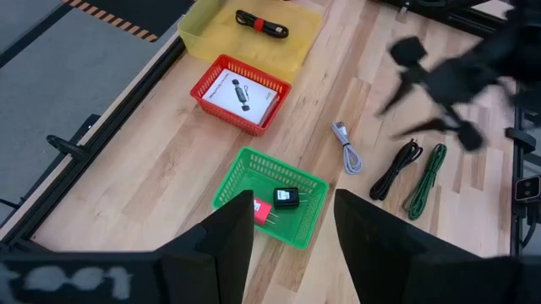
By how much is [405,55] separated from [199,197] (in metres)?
0.39

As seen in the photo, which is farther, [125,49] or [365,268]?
[125,49]

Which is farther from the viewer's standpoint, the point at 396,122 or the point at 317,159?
the point at 396,122

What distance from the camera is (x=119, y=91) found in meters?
1.45

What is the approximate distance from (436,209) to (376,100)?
24.9cm

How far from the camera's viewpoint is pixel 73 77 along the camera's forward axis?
1.47m

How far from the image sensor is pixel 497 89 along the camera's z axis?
638 mm

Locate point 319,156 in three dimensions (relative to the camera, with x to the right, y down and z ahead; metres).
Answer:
(0.088, 0.003, 0.516)

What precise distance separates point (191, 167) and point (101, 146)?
159 mm

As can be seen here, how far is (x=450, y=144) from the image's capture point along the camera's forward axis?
55.7cm

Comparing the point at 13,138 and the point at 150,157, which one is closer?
the point at 150,157

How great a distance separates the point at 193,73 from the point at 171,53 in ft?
0.20

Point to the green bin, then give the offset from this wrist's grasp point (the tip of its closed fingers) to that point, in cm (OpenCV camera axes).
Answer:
[229,181], offset (-7.8, 2.2, 32.3)

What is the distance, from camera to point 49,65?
4.866ft

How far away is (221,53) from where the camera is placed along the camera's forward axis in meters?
0.54

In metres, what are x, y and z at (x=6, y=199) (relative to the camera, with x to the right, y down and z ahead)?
(-1.158, 0.195, 1.179)

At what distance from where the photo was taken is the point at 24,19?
1595 mm

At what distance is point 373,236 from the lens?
7.4 cm

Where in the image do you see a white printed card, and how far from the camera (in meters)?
[241,94], 0.511 meters
